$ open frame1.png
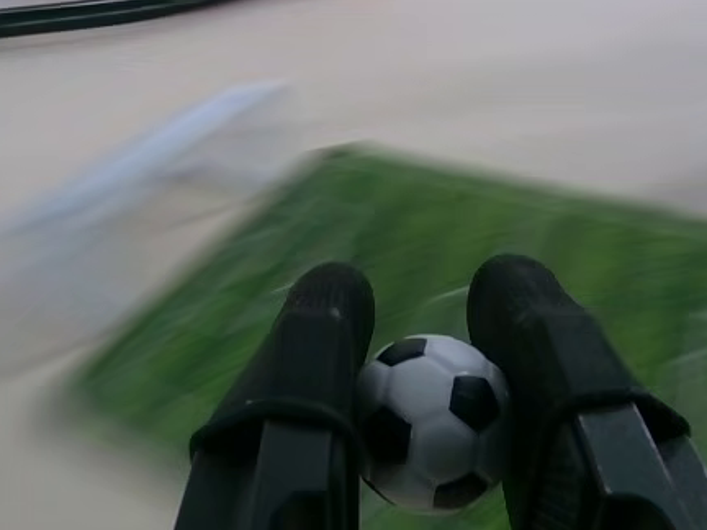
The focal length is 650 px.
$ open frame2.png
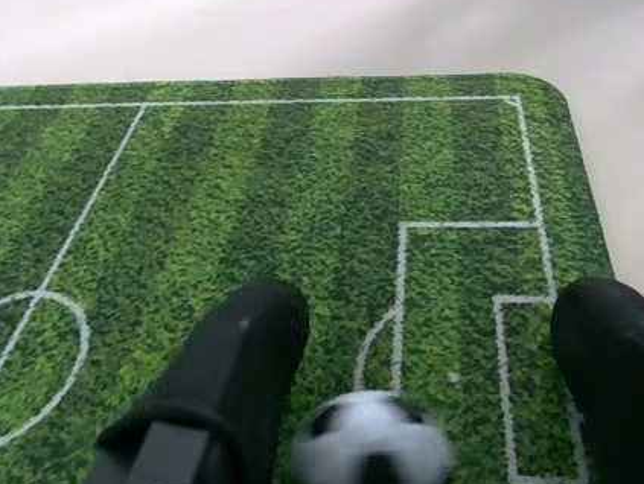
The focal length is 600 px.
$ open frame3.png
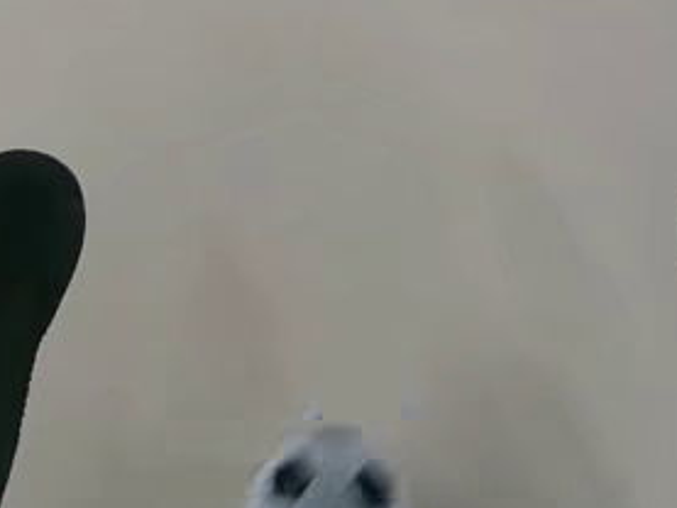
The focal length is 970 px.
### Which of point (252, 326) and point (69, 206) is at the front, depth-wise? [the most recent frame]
Point (69, 206) is the nearer one.

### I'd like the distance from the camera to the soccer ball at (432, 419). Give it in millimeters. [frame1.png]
That's 74 millimetres.

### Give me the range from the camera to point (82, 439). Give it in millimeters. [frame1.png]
Depth: 213 millimetres.

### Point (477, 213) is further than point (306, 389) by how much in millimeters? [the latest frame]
Something like 38 millimetres.

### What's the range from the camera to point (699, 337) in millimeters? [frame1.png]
Looks like 222 millimetres.

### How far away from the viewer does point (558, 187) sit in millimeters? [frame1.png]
309 millimetres or so.

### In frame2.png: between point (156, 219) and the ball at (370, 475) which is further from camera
Point (156, 219) is the farther one.

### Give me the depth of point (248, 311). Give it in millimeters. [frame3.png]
I'd estimate 176 millimetres.

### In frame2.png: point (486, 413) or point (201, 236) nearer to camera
Going with point (486, 413).

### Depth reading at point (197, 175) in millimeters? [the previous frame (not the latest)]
I'd estimate 158 millimetres.

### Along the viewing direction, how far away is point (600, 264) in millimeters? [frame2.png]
Close to 117 millimetres.

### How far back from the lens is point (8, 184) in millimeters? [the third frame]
Estimated at 91 millimetres.

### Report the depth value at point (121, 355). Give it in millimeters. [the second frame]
120 millimetres.

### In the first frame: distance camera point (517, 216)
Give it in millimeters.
It's roughly 291 millimetres from the lens.

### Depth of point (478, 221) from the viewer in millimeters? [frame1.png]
About 290 millimetres.

